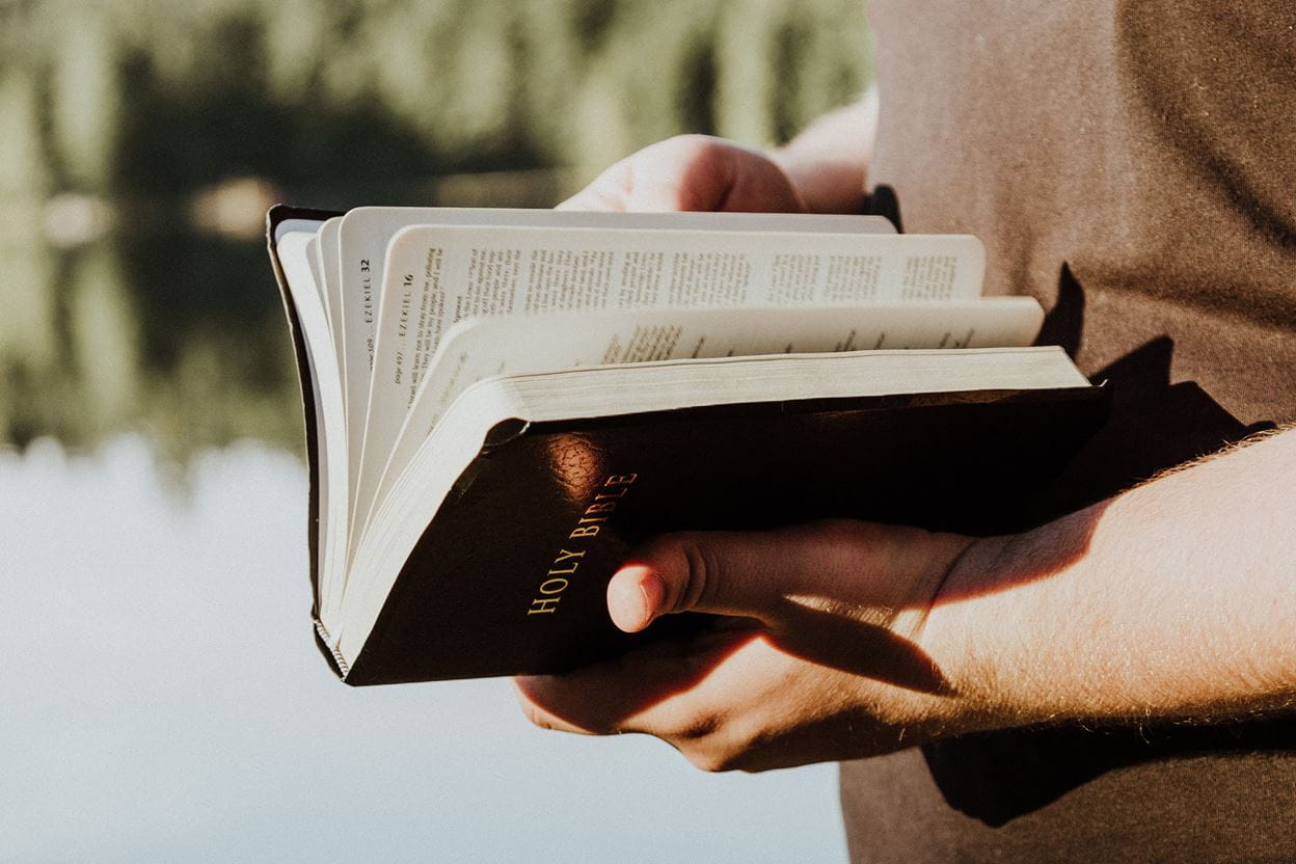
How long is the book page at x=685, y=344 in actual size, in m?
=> 0.180 metres
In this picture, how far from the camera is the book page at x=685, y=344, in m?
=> 0.586 metres
